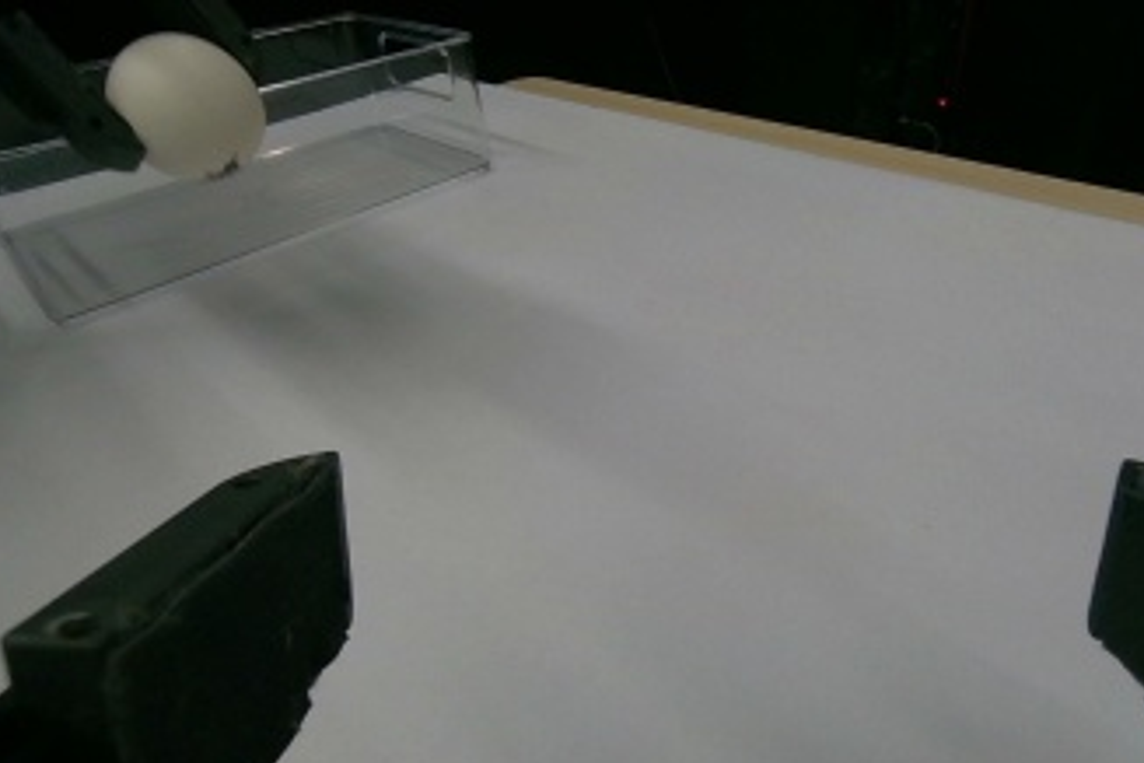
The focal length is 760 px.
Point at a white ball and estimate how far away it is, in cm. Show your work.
Position in the image: (183, 92)
Endpoints: (139, 135), (242, 68)
Apparent span = √((242 − 139)² + (135 − 68)²) = 123 px
Physical span ≈ 3.4 cm
Distance from the camera = focal length × physical span / apparent span = 760 × 3.4 / 123 = 21.0 cm
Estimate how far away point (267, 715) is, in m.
0.071
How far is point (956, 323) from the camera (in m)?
0.289
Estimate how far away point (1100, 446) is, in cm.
23.1
